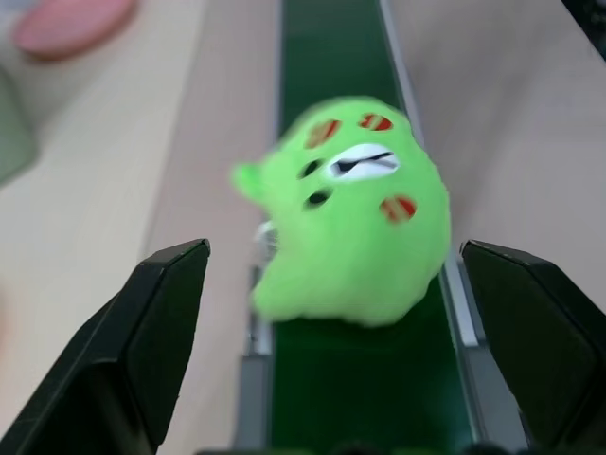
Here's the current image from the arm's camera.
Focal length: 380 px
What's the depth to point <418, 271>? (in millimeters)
Approximately 139 mm.
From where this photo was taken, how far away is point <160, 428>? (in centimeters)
The camera is 7.0 cm from point <160, 428>.
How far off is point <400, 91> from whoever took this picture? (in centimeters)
Depth: 25.2 cm.
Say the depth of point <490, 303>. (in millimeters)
It's 90 mm away.
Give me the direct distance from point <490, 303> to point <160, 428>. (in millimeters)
They're about 77 mm apart.
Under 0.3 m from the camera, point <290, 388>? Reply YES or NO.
YES
